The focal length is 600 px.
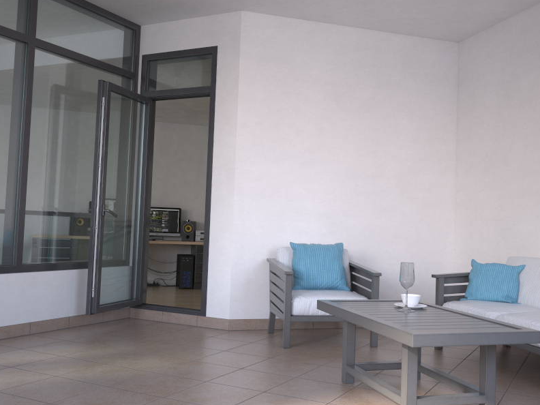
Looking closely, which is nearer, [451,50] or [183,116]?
[451,50]

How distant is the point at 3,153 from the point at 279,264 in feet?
7.72

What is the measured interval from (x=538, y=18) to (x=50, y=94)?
164 inches

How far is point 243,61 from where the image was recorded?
18.1 feet

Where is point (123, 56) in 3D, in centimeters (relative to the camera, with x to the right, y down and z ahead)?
(-142, -142, 594)

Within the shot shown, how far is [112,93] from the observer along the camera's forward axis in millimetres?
5437

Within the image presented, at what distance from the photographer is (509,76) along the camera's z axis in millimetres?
5322

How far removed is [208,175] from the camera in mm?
5608

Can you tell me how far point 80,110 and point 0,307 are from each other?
71.9 inches

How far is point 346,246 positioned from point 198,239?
4590 millimetres

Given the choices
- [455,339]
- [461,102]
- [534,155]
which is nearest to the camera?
[455,339]

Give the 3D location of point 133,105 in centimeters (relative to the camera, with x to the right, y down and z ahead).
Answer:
(-128, -92, 578)

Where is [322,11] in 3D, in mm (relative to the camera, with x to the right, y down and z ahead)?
(480, -1732, 5454)

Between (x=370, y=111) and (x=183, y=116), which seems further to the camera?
(x=183, y=116)

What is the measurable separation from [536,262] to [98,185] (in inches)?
144

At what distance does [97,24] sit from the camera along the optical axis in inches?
222

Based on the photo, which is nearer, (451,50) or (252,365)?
(252,365)

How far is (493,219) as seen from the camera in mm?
5462

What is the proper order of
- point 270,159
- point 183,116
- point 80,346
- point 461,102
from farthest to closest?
point 183,116 > point 461,102 > point 270,159 > point 80,346

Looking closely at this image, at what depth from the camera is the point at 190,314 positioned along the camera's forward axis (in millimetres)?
5626

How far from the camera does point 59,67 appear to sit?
17.3 feet

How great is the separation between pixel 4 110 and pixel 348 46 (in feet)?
10.2

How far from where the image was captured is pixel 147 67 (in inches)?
239
